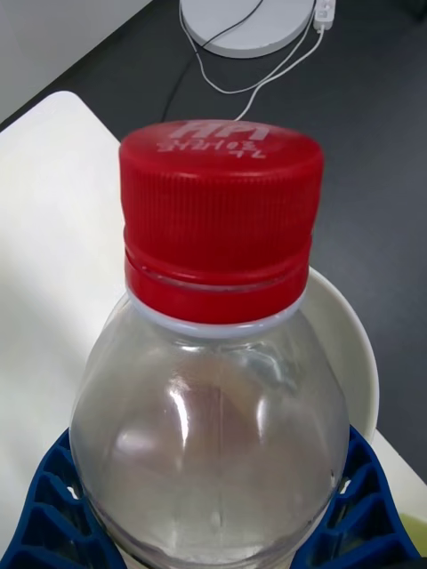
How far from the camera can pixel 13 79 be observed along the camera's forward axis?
1.470 meters

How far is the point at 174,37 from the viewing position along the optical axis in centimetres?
157.9

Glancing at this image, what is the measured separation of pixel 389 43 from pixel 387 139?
46.1 cm

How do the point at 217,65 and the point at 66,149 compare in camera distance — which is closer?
the point at 66,149

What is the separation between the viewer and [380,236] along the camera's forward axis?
1.234 m

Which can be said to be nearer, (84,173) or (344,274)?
(84,173)

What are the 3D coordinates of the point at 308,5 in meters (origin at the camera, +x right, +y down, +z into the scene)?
(0.416, -1.192, 1.459)

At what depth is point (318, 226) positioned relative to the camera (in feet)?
4.184

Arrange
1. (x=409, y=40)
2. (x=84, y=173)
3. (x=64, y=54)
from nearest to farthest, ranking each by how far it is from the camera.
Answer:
(x=84, y=173) → (x=409, y=40) → (x=64, y=54)

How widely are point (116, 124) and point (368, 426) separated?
5.208ft

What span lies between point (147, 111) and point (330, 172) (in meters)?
0.814

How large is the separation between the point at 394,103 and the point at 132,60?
45.15 inches

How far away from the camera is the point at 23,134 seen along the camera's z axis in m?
0.616

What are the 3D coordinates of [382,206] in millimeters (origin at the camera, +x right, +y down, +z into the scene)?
(629, -294, 1260)

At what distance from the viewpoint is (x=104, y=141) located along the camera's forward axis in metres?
0.593

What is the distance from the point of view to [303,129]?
137.9 centimetres

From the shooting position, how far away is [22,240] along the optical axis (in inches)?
22.37

